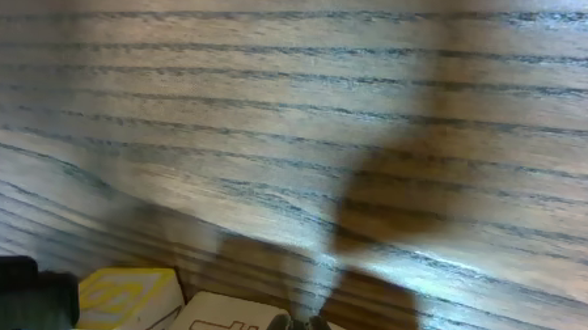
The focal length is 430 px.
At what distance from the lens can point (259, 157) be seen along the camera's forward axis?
0.351ft

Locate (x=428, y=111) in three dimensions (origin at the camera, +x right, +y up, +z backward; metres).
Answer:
(0.029, 0.011, -0.091)

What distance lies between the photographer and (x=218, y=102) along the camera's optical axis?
106 mm

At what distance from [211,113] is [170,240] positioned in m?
0.04

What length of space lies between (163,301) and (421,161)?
79 millimetres

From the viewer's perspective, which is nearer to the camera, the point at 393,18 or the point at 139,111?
the point at 393,18

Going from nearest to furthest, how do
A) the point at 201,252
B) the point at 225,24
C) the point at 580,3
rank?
the point at 580,3 < the point at 225,24 < the point at 201,252

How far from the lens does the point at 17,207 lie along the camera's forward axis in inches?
5.48

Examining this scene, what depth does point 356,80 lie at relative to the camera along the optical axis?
3.69 inches

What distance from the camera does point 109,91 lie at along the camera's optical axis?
11.4 cm

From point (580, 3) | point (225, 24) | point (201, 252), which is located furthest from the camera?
point (201, 252)

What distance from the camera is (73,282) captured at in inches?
4.07

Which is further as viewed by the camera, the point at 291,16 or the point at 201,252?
the point at 201,252

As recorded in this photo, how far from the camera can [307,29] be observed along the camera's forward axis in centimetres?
9.4

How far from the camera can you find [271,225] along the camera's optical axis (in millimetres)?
112

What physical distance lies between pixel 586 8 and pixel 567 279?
0.06 m

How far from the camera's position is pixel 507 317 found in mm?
101

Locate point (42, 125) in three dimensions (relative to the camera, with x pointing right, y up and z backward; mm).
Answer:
(-74, 12, -125)

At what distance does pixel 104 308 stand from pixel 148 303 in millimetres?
12

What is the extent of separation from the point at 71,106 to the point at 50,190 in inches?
1.21

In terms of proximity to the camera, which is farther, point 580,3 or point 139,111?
point 139,111

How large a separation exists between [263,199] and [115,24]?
57mm

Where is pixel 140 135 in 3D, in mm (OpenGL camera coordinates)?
(-41, 8, -115)
